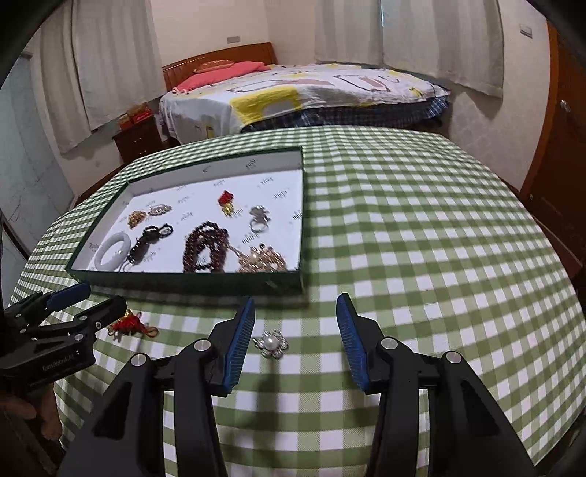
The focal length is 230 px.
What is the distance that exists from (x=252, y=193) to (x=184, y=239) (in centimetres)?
10.3

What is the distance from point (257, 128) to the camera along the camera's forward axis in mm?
552

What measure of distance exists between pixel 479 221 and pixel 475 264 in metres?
0.08

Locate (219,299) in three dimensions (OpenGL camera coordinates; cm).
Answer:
(-6.6, -4.6, -18.1)

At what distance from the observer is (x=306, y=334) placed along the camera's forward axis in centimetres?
15.6

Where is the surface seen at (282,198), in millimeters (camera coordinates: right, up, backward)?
(-16, 56, -265)

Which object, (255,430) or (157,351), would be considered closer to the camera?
(255,430)

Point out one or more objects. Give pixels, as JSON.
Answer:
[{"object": "brown wooden door", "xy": [560, 154]}]

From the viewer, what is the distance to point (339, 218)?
0.23 metres

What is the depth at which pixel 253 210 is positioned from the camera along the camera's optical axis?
0.23 m

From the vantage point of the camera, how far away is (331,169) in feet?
1.01

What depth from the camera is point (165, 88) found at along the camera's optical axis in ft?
5.21

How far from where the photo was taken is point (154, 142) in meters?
1.69

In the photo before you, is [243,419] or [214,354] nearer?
[214,354]

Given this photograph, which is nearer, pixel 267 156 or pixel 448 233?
pixel 448 233

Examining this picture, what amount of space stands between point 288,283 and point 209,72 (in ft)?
7.62

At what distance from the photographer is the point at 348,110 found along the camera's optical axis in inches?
27.62

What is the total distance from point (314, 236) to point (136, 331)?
0.657 feet
